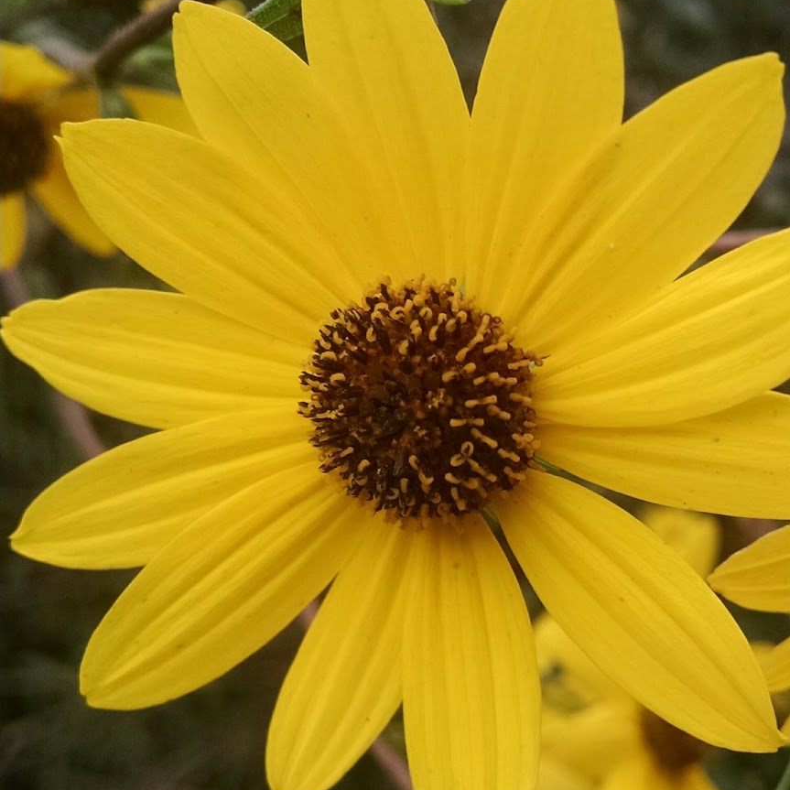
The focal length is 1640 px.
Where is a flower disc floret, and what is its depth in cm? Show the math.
Pixel: (421, 401)
Opposite edges: (340, 310), (502, 493)
Span in pixels = sqrt((502 - 340)**2 + (493 - 310)**2) = 244 px
True span ~ 1.7 cm
Depth = focal length * true span / span in pixels = 1640 * 1.7 / 244 = 11.4 cm
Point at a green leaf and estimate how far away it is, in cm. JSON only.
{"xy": [281, 13], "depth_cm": 10.8}
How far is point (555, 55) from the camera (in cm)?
10.0
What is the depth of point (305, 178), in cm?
10.9
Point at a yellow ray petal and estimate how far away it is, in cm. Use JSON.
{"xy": [741, 459], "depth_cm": 9.8}
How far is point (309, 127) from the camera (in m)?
0.11
